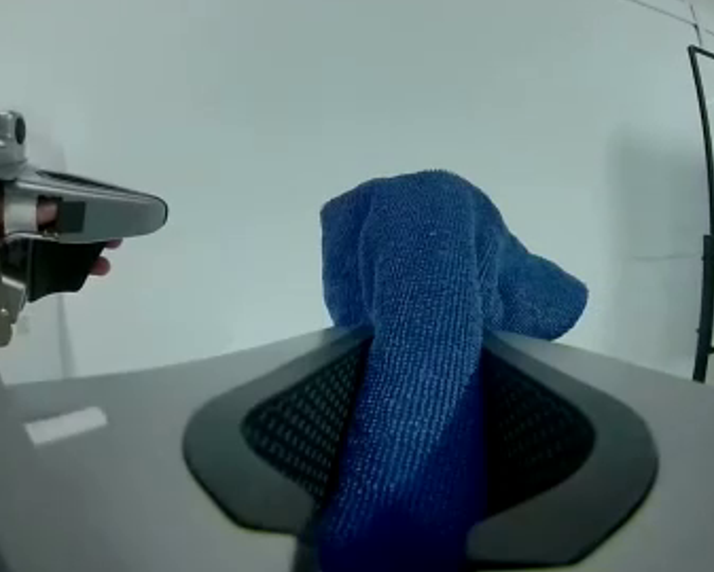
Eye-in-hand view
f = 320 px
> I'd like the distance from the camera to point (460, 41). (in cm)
74.9 centimetres.
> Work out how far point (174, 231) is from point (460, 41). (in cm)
105.6 centimetres.
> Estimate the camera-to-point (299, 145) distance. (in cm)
85.0 centimetres.
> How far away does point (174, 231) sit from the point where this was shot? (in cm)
91.9 centimetres.
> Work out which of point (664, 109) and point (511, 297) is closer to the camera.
Point (511, 297).
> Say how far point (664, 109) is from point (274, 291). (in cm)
151.0 centimetres.
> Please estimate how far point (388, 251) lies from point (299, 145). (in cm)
85.2 centimetres.
